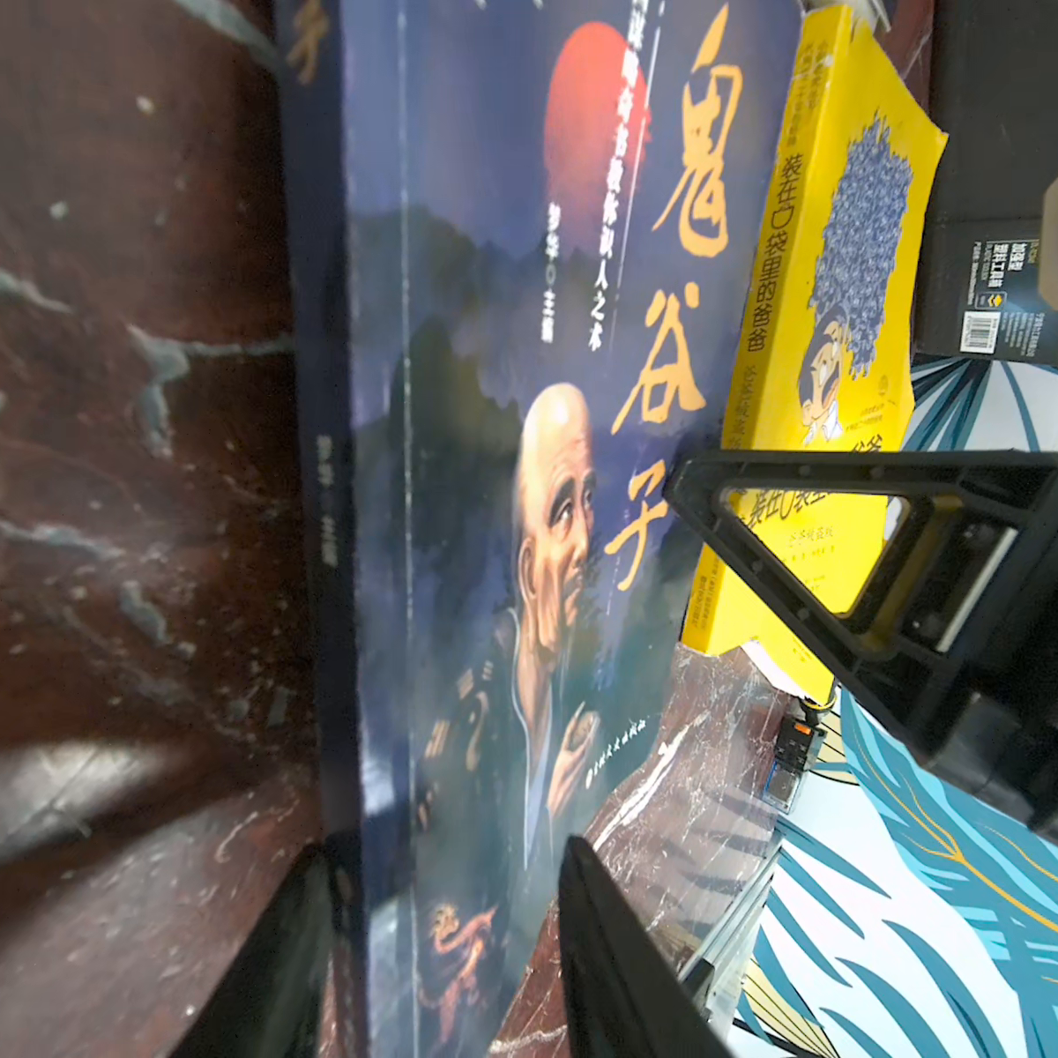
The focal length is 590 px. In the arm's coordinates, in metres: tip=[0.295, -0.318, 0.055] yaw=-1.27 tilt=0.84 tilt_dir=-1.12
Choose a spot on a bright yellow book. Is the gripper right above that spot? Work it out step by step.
Bright yellow book: at (820, 394)
Going straight down, the gripper lands at: (405, 829)
Offset right in the picture ≈ 0.244 m
Offset up in the picture ≈ 0.041 m
Picture right, in the arm's axes = (cos(yaw), sin(yaw)) = (cos(-1.27), sin(-1.27)) = (0.296, -0.955)
Picture up, in the arm's axes = (-sin(yaw), cos(yaw)) = (0.955, 0.296)
Move = offset right * picture right + offset up * picture up = 0.244 * (0.296, -0.955) + 0.041 * (0.955, 0.296) = (0.111, -0.221) m
New position = tip + move = (0.295, -0.318) + (0.111, -0.221) = (0.406, -0.539) m
Distance to move = sqrt(0.111^2 + (-0.221)^2) = 0.247 m
Lined up (within 0.02 m)? 0.247 >= 0.02, so no
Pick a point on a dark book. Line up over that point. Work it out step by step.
Dark book: at (526, 156)
Going straight down, the gripper lands at: (405, 829)
Offset right in the picture ≈ 0.033 m
Offset up in the picture ≈ 0.099 m
Picture right, in the arm's axes = (cos(yaw), sin(yaw)) = (cos(-1.27), sin(-1.27)) = (0.296, -0.955)
Picture up, in the arm's axes = (-sin(yaw), cos(yaw)) = (0.955, 0.296)
Move = offset right * picture right + offset up * picture up = 0.033 * (0.296, -0.955) + 0.099 * (0.955, 0.296) = (0.104, -0.002) m
New position = tip + move = (0.295, -0.318) + (0.104, -0.002) = (0.399, -0.320) m
Distance to move = sqrt(0.104^2 + (-0.002)^2) = 0.104 m
Lined up before moving (within 0.02 m)? 0.104 >= 0.02, so no
